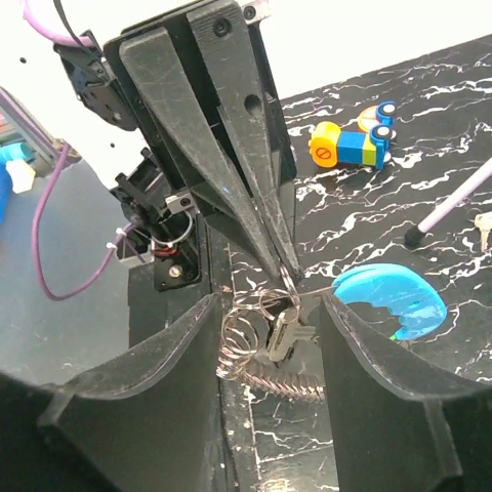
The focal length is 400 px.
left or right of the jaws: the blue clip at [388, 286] Right.
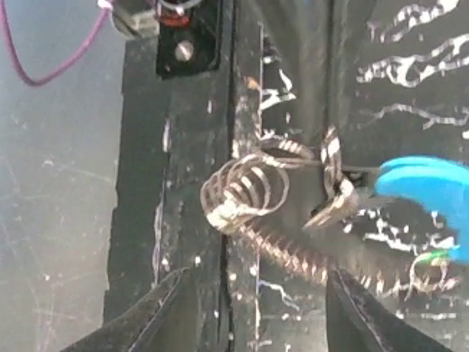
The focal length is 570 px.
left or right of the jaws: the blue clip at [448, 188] Right.
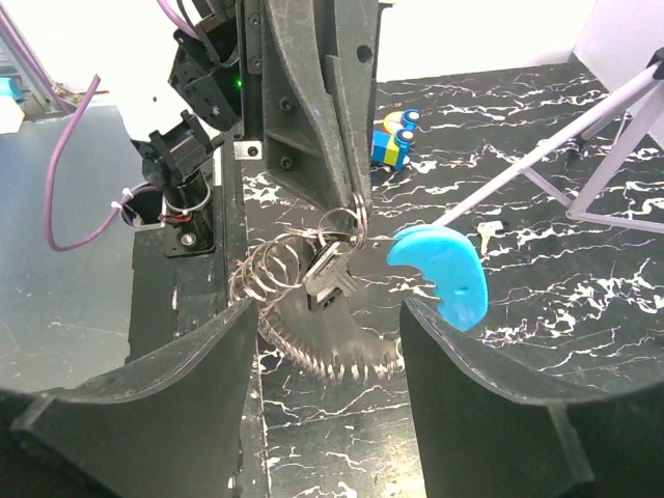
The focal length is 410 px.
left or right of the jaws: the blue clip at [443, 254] Right.
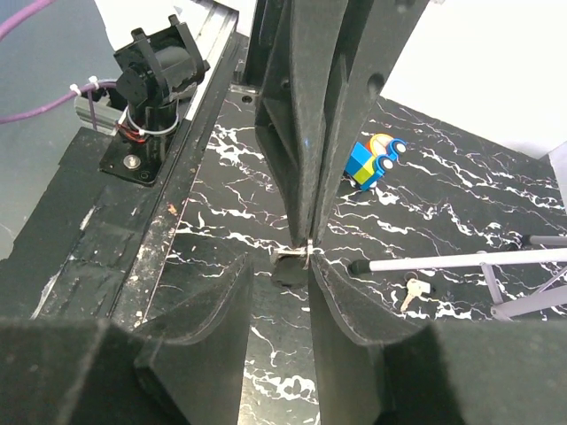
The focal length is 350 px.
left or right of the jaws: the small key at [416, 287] Right.
